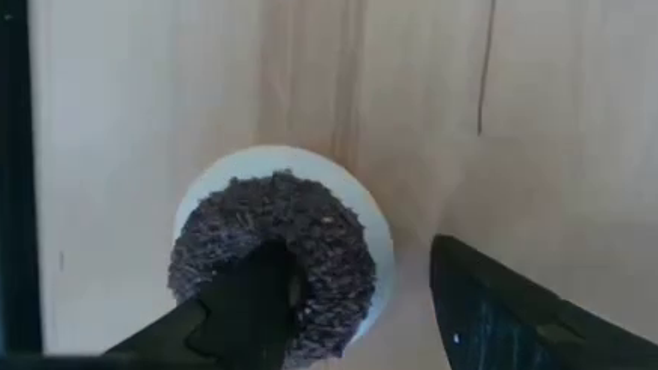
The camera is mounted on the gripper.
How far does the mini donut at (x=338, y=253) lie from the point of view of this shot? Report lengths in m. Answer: Somewhere near 0.100 m.
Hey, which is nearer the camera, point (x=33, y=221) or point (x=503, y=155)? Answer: Point (x=503, y=155).
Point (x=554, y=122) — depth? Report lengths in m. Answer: Looks like 0.101 m.
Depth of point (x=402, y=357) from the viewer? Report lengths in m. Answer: Around 0.118 m.
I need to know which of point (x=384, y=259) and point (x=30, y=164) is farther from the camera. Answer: Point (x=30, y=164) is further.
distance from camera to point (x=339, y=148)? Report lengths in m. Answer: Looks like 0.114 m.
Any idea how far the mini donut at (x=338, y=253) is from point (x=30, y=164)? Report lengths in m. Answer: Estimated: 0.099 m.
